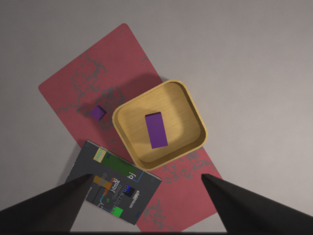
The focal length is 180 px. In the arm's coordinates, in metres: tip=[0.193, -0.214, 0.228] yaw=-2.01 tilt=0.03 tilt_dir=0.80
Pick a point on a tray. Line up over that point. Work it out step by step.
Tray: at (176, 122)
Going straight down, the gripper lands at: (149, 119)
Gap right in the image ≈ 0.064 m
Gap up in the image ≈ -0.013 m
Image right, in the arm's axes = (cos(yaw), sin(yaw)) = (cos(-2.01), sin(-2.01)) = (-0.425, -0.905)
Image up, in the arm's axes = (-sin(yaw), cos(yaw)) = (0.905, -0.425)
Move = gap right · image right + gap up · image up = 0.064 · (-0.425, -0.905) + (-0.013) · (0.905, -0.425) = (-0.039, -0.052) m
New position = tip + move = (0.193, -0.214) + (-0.039, -0.052) = (0.154, -0.266) m
Distance to move = √((-0.039)² + (-0.052)²) = 0.065 m
Lined up to begin with (within 0.02 m)? 0.065 ≥ 0.02, so no
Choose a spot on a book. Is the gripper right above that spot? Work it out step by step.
Book: at (114, 182)
Going straight down, the gripper lands at: (149, 119)
Gap right in the image ≈ -0.090 m
Gap up in the image ≈ -0.166 m
Image right, in the arm's axes = (cos(yaw), sin(yaw)) = (cos(-2.01), sin(-2.01)) = (-0.425, -0.905)
Image up, in the arm's axes = (-sin(yaw), cos(yaw)) = (0.905, -0.425)
Move = gap right · image right + gap up · image up = -0.090 · (-0.425, -0.905) + (-0.166) · (0.905, -0.425) = (-0.112, 0.152) m
New position = tip + move = (0.193, -0.214) + (-0.112, 0.152) = (0.081, -0.062) m
Distance to move = √((-0.112)² + 0.152²) = 0.189 m
Lined up (within 0.02 m)? 0.189 ≥ 0.02, so no
